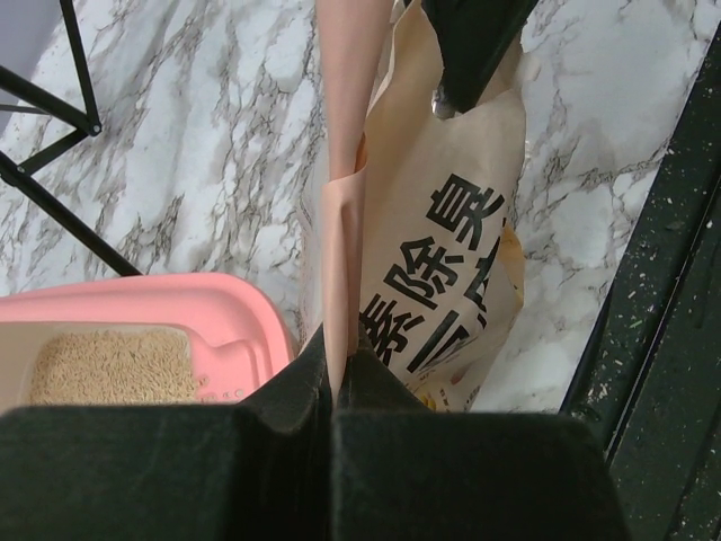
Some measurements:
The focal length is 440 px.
<question>Which of pixel 651,79 and pixel 91,29 is the camera farther from?</question>
<answer>pixel 91,29</answer>
<question>camera to pixel 196,234 distance pls
Measure in cm. Digits only.</question>
<answer>42</answer>
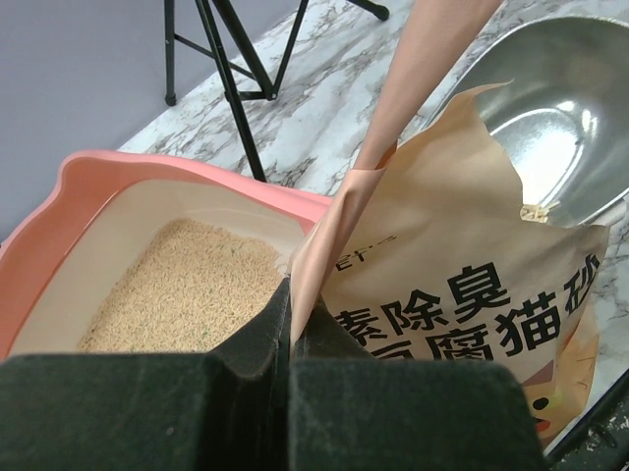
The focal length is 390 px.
<question>Which of pixel 35,177 and pixel 378,297 is the camera farther from?</question>
<answer>pixel 35,177</answer>
<question>camera to pixel 343,349 distance pls
Measure in cm. Digits only.</question>
<answer>8</answer>
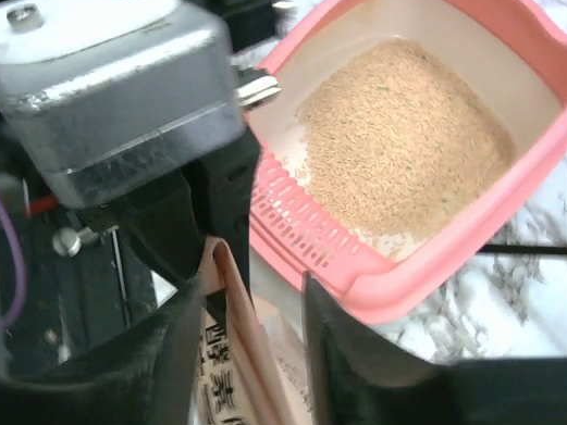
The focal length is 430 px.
<question>Which of pixel 506,61 and pixel 132,83 is the camera farther from?</question>
<answer>pixel 506,61</answer>
<question>camera to pixel 283,137 distance pls
Measure in cm. Digits only.</question>
<answer>52</answer>
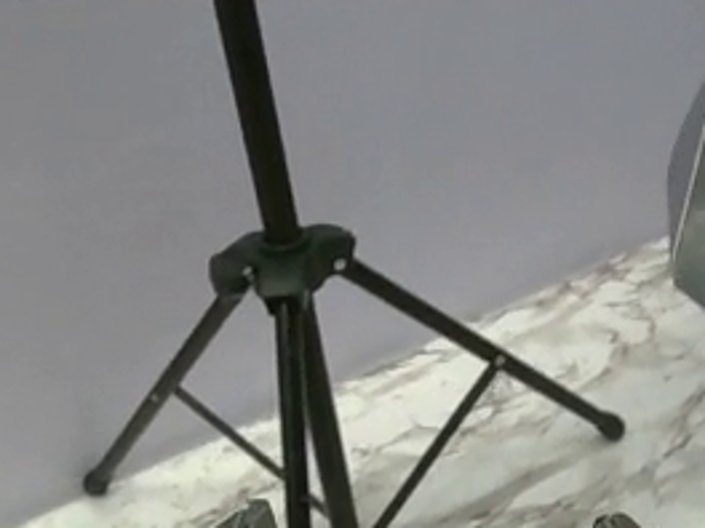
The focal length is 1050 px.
<question>camera to pixel 655,412 distance pls
Measure in cm. Digits only.</question>
<answer>77</answer>
